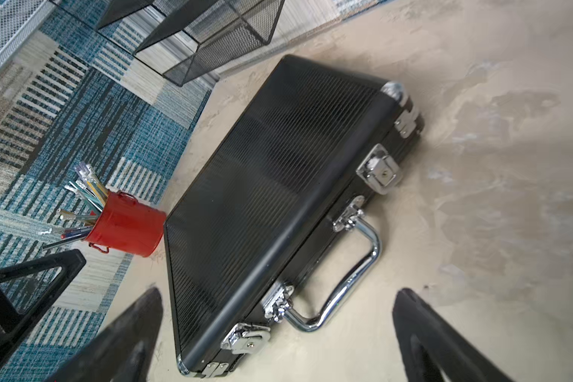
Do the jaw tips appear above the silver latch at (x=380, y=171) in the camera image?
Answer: No.
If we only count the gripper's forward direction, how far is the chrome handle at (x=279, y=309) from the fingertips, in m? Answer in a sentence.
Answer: The gripper's remaining advance to be level with the chrome handle at (x=279, y=309) is 0.081 m.
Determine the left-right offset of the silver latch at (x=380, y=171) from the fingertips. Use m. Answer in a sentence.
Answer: With respect to the gripper tips, the lateral displacement of the silver latch at (x=380, y=171) is 0.080 m to the right.
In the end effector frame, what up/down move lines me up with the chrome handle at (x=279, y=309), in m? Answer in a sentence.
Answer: Viewed through the wrist-mounted camera, the chrome handle at (x=279, y=309) is displaced vertically from the gripper's boresight by 0.117 m down.
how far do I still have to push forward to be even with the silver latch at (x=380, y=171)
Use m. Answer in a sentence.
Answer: The gripper's remaining advance to be level with the silver latch at (x=380, y=171) is 0.119 m.
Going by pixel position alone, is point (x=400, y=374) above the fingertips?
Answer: No.
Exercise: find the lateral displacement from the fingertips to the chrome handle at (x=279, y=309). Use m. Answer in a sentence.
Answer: With respect to the gripper tips, the lateral displacement of the chrome handle at (x=279, y=309) is 0.001 m to the left.
